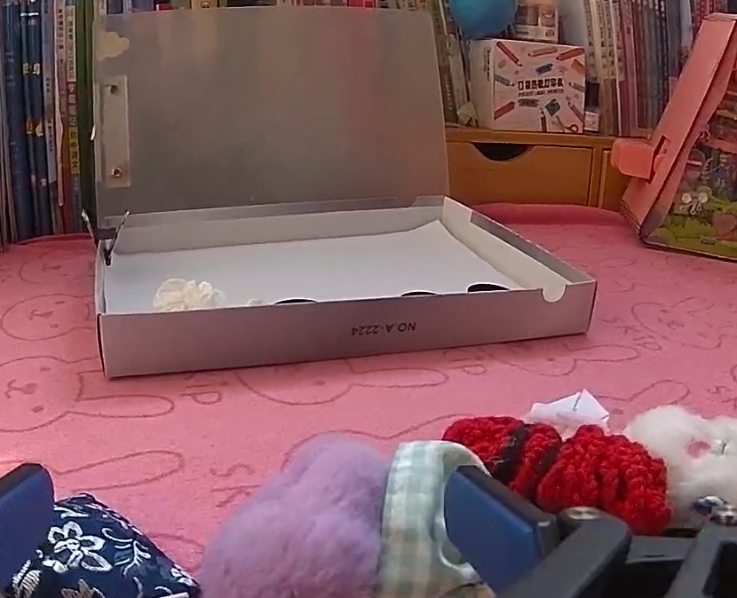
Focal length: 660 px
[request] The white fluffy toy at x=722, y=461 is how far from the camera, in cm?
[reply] 21.2 centimetres
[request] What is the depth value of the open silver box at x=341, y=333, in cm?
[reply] 34.7 centimetres
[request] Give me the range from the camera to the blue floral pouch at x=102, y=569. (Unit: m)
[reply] 0.159 metres
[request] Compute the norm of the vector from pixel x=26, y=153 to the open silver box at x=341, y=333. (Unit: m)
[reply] 0.350 metres
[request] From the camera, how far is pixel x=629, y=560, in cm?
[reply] 9.1 centimetres
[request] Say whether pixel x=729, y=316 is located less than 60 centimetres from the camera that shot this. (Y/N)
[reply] Y
